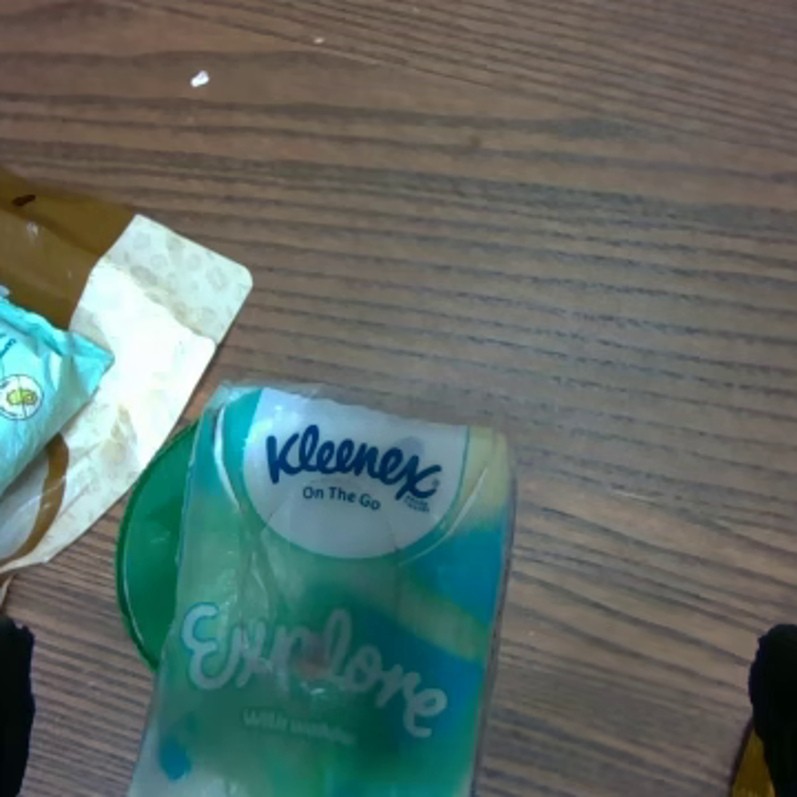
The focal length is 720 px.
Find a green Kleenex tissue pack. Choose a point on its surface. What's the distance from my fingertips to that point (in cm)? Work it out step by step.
Where the fingertips would meet: at (407, 659), depth ≈ 9.5 cm
Green Kleenex tissue pack: at (324, 678), depth ≈ 11.0 cm
Ahead = object depth - fingertip depth = 11.0 - 9.5 = 1.5 cm
Right of the fingertips ≈ -1.3 cm
Down from the fingertips ≈ 0.8 cm
Distance = √(ahead² + right² + down²) = √(1.5² + (-1.3)² + 0.8²) = 2.1 cm
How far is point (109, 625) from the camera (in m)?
0.220
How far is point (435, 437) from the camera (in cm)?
11.6
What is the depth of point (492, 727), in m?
0.214
